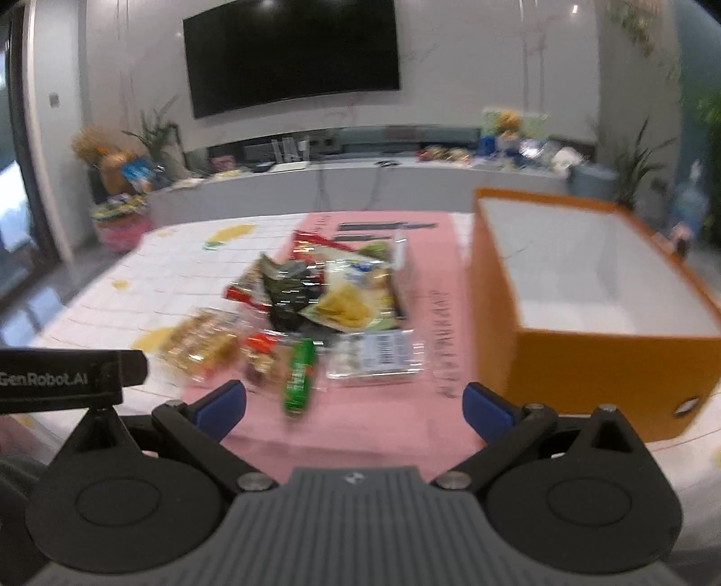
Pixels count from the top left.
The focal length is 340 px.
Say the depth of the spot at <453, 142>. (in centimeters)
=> 165.7 cm
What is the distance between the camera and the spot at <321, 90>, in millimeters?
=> 1472 mm
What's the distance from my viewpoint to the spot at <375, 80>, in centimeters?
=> 141.1 cm
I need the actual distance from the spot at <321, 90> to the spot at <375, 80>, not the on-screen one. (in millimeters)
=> 276 mm
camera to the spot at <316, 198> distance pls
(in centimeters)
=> 164.7 cm
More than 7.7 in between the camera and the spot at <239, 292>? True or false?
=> true
